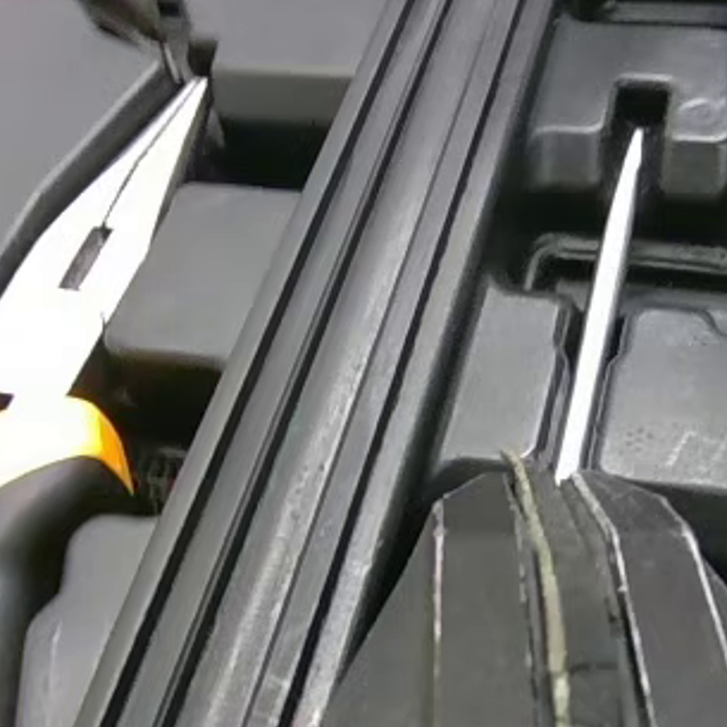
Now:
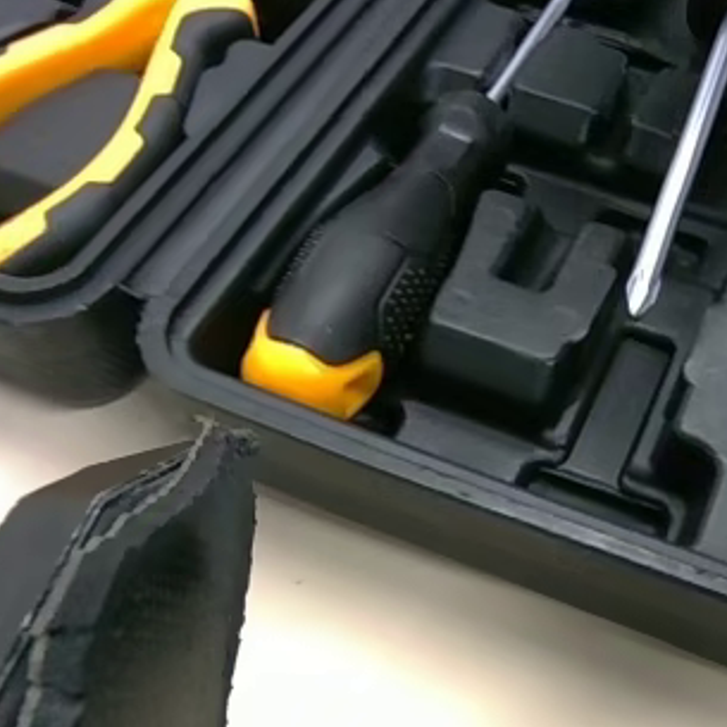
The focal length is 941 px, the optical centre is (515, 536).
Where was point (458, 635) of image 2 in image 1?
out of view
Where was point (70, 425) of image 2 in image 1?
out of view
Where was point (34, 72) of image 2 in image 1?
out of view
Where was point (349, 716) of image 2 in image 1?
out of view
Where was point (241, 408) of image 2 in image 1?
out of view
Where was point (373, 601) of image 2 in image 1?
out of view
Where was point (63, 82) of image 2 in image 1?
out of view
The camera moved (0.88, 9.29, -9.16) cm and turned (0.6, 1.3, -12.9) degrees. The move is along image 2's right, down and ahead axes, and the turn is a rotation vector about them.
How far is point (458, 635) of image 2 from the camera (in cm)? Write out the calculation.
Same point in image 1: out of view, so can't triangulate
Estimated depth ~ 17.4 cm
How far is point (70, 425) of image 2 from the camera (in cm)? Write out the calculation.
Same point in image 1: out of view, so can't triangulate
Estimated depth ~ 19.7 cm
